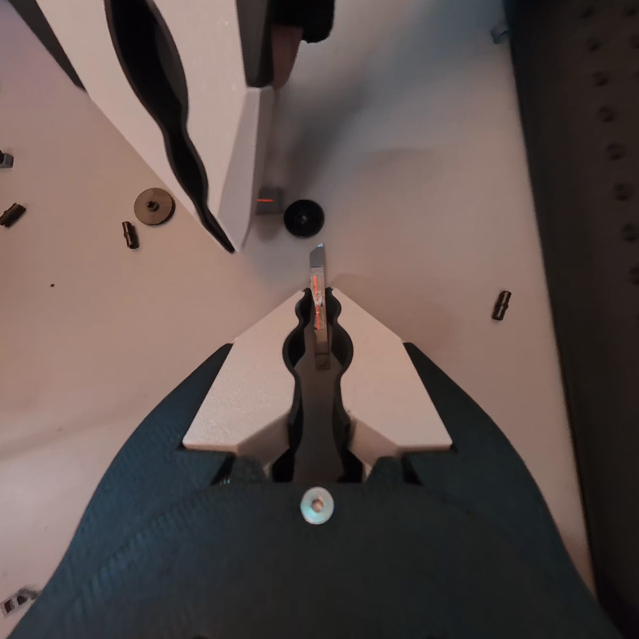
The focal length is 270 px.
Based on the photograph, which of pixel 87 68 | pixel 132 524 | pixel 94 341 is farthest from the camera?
pixel 94 341

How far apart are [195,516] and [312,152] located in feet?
0.60

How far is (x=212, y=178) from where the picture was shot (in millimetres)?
94

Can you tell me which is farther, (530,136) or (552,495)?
(530,136)

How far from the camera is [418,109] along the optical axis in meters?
0.17

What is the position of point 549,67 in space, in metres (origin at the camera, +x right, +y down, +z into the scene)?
(0.129, -0.142, 0.151)

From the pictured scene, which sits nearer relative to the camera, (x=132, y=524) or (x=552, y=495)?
(x=132, y=524)

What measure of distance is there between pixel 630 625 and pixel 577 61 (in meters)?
0.28

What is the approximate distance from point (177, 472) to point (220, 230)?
91 millimetres

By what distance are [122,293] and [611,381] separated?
10.25 inches

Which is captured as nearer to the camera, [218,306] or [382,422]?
[382,422]

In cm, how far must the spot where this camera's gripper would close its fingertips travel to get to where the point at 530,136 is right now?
15.4

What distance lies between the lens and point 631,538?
119 mm

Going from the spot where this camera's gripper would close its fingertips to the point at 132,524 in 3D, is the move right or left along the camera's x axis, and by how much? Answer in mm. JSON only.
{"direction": "left", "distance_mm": 35}

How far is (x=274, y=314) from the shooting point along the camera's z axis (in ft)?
0.36

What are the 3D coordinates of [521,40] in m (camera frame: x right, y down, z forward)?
(0.122, -0.169, 0.162)

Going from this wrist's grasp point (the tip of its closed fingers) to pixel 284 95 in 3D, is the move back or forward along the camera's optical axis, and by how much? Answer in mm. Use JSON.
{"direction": "forward", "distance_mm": 21}

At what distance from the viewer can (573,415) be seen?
13.7 centimetres

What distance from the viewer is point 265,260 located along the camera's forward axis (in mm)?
158

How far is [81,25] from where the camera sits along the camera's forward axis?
2.91 inches

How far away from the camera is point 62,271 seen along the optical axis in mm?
162

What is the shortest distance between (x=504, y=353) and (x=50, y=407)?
25.5cm

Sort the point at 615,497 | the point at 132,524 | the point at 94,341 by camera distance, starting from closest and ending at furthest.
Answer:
the point at 132,524 → the point at 615,497 → the point at 94,341

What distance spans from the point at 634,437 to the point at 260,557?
17.1 cm

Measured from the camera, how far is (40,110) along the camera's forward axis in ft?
0.58

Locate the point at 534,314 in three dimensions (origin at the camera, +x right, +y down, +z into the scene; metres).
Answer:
(0.119, -0.003, 0.148)

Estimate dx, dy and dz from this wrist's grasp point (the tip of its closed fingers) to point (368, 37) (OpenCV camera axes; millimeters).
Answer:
(32, -169, 23)
